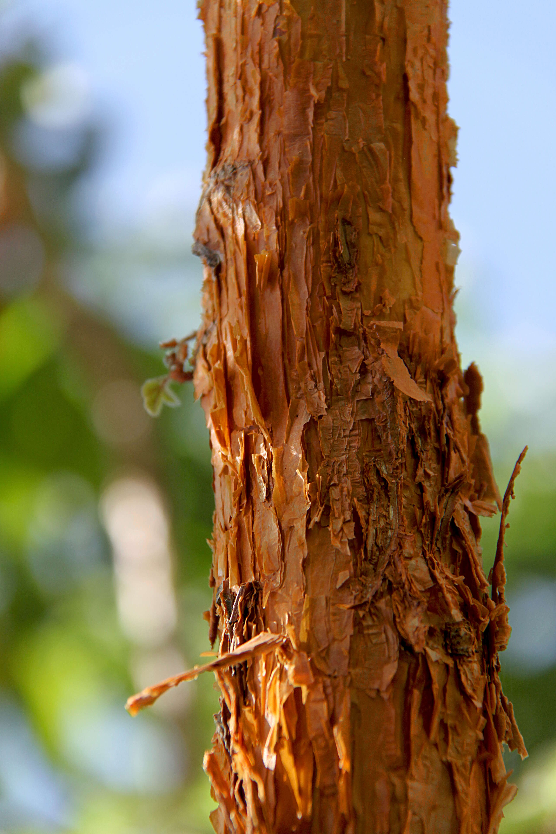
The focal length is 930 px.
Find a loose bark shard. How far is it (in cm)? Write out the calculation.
Pixel: (214, 665)
Edges: (126, 706), (281, 636)
Apparent span = sqrt((281 - 126)**2 + (706 - 636)**2) = 170 px
Physical span ~ 6.0 cm
Depth = focal length * physical span / apparent span = 930 * 6.0 / 170 = 32.8 cm
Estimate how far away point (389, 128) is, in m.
0.371
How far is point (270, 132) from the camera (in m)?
0.370
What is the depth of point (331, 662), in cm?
33.1
